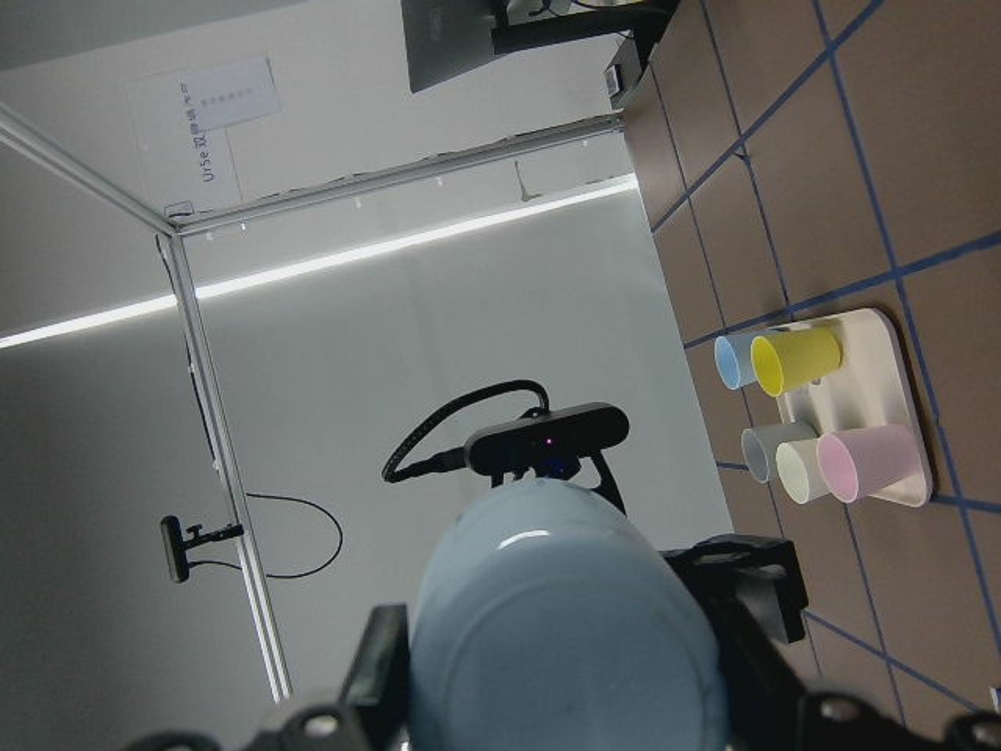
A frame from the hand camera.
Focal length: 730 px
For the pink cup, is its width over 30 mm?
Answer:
Yes
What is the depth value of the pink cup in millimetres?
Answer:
749 mm
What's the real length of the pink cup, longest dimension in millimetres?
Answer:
101 mm
